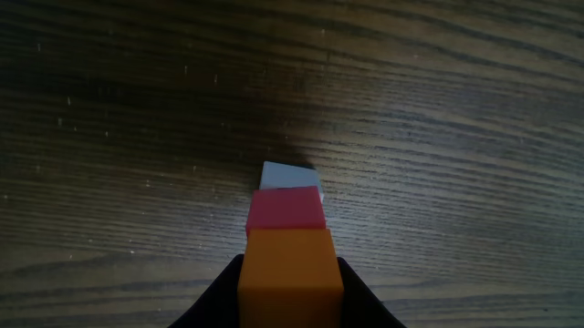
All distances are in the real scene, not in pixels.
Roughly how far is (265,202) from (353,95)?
0.209ft

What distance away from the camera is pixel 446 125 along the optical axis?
139mm

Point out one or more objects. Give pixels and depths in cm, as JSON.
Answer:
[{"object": "red cube", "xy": [285, 210], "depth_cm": 10.3}, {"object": "white cube", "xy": [290, 176], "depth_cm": 13.6}, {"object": "orange cube", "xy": [290, 282], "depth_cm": 7.2}]

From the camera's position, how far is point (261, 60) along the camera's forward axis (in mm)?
126

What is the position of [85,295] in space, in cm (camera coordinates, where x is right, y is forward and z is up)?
(-11.2, 16.4, -7.4)

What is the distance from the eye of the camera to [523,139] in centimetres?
14.2

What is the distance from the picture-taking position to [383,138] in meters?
0.140

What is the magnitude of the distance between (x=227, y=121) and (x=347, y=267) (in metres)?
0.084

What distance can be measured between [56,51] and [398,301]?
0.698 ft

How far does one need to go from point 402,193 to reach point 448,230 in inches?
1.41

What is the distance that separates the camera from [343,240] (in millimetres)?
158

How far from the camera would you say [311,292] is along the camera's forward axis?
7.1 cm

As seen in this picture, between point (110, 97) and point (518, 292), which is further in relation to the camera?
point (518, 292)

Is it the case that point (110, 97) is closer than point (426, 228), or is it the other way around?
point (110, 97)

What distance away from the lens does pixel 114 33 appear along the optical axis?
12.0 cm

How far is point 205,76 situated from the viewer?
0.127 meters

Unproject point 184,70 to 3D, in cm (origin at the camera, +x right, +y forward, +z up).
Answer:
(-4.3, 12.6, 4.0)

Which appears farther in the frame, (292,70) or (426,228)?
(426,228)
